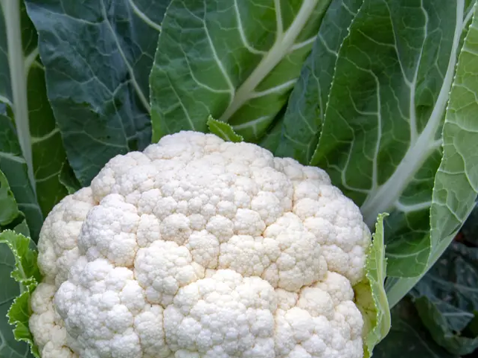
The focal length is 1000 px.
- Distance of the cauliflower at (202, 283) from the lens in inches? Roughly is fine. Digits only.
= 20
- What depth would a depth sensor at the camera report for the green leaf at (23, 298) in inches? Roughly is fine. Digits only.
= 22
- Estimate how far from the lens the spot at pixel (305, 93) is. [inches] Roughly is fine. Digits only.
= 23
- Work out how far the spot at pixel (381, 149) is from the camera's viewpoint. [inches] Roughly is fine. Digits only.
= 22
